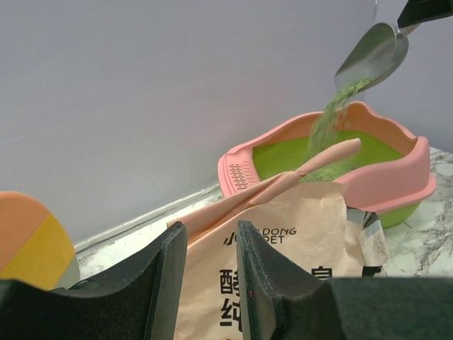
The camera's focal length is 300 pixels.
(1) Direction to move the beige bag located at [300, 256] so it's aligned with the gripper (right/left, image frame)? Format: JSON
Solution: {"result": "left"}
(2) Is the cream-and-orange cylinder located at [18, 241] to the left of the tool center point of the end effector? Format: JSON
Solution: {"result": true}
